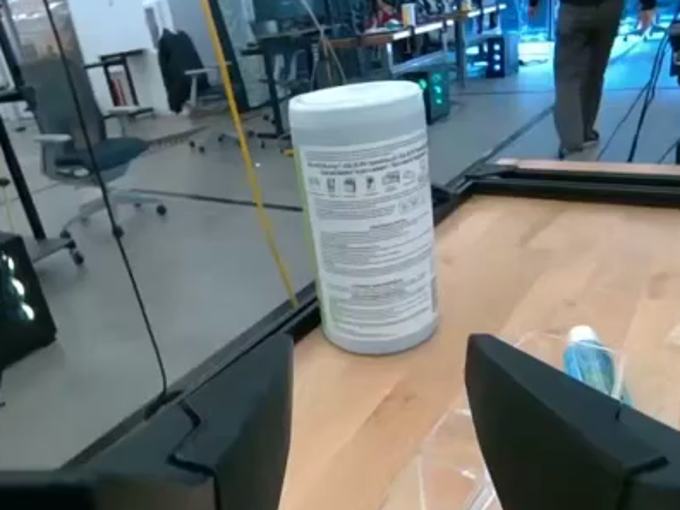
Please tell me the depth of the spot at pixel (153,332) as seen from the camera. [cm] Roughly 230.0 centimetres.
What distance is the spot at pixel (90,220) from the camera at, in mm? Roughly 3835 millimetres from the viewpoint.
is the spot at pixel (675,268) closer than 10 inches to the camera Nope.
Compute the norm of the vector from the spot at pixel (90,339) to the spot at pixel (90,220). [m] About 1.744 metres, straight-line.
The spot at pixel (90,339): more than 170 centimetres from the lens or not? Yep.
